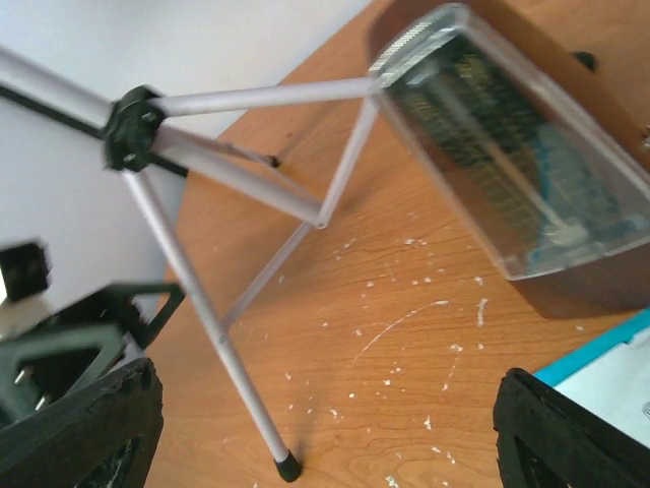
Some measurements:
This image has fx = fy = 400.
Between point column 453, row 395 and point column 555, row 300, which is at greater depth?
Point column 453, row 395
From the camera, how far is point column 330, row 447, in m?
0.351 m
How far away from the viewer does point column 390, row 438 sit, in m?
0.310 m
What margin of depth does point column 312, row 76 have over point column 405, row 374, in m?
0.292 m
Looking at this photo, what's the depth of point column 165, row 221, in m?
0.293 m
